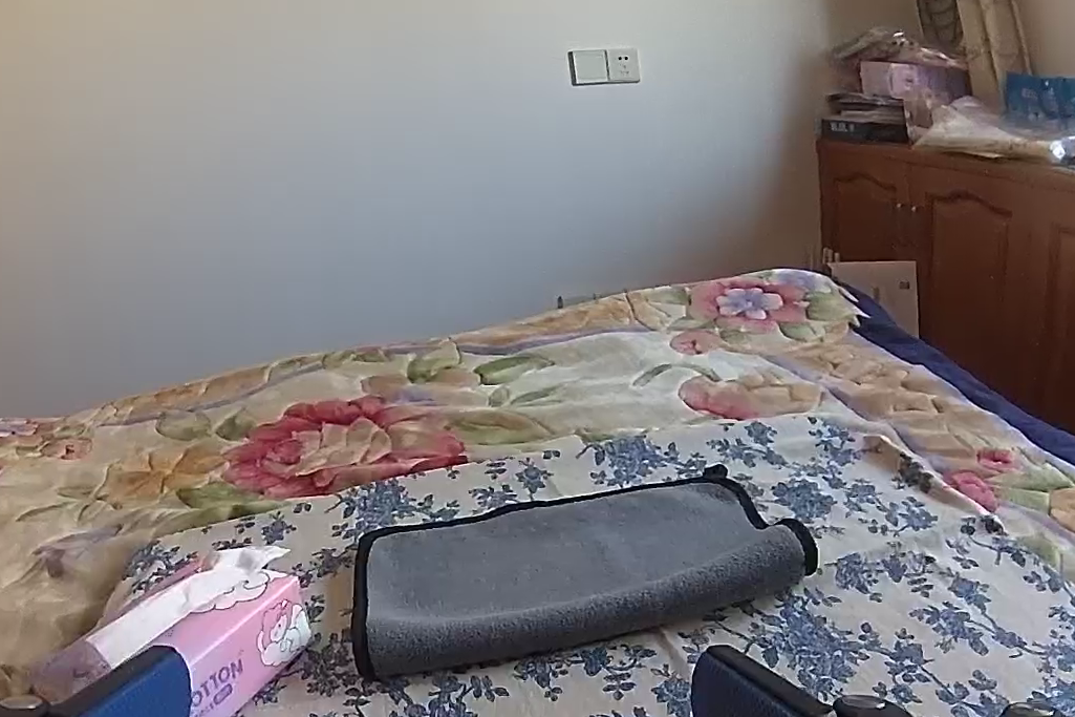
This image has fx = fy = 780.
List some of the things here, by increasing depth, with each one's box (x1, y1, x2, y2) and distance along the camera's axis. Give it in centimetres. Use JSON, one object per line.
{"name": "gray towel", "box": [352, 468, 817, 678], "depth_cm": 51.4}
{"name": "wooden door", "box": [910, 166, 1037, 400], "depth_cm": 132.2}
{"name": "cardboard box", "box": [860, 61, 970, 106], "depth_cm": 139.8}
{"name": "clear plastic bag", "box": [830, 26, 967, 68], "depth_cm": 145.5}
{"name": "wooden door", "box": [819, 142, 908, 260], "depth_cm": 161.3}
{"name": "white wall socket", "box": [607, 48, 641, 84], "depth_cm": 163.2}

